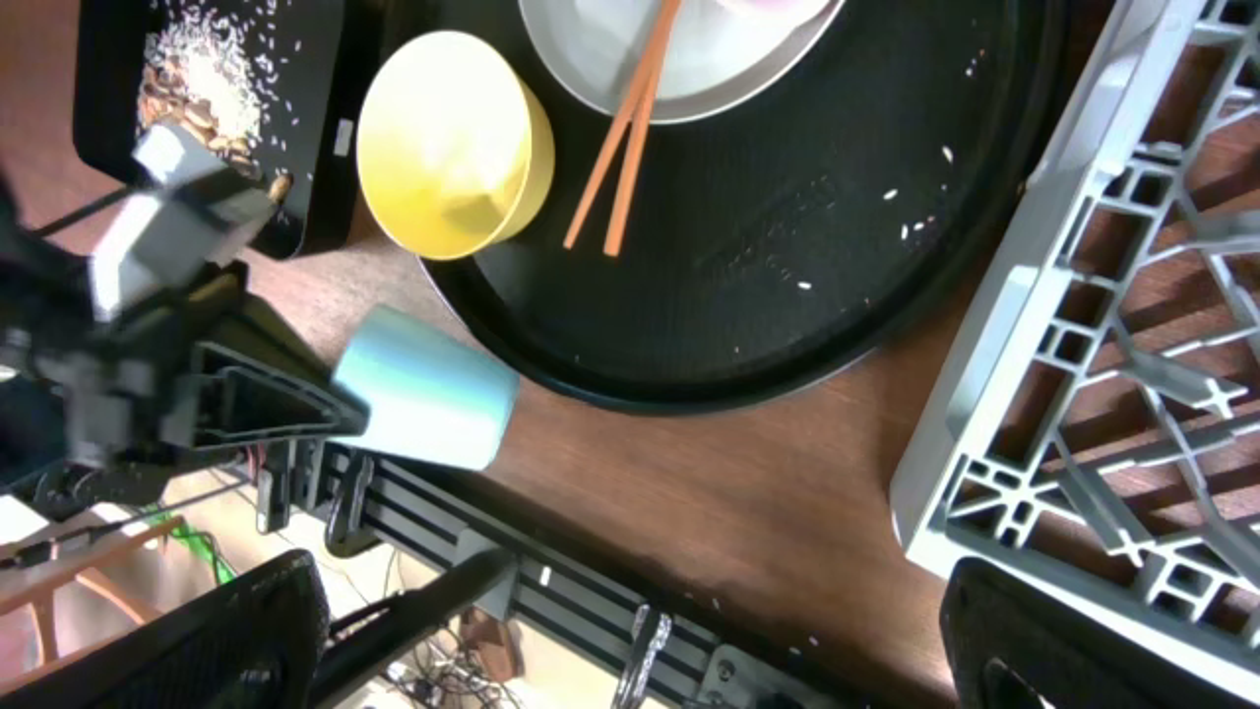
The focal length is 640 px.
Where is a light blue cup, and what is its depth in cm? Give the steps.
Position in the image: (436, 390)
Opposite edges: (339, 366), (507, 422)
Apparent size = √((507 − 339)² + (422 − 366)²) = 177 px
Physical size ≈ 9.5 cm
Depth = focal length × physical size ÷ apparent size = 640 × 9.5 ÷ 177 = 34.4 cm
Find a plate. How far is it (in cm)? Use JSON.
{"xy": [733, 50], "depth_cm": 32.1}
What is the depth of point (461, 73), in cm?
36.3
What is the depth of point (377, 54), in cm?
40.9
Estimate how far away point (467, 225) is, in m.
0.392
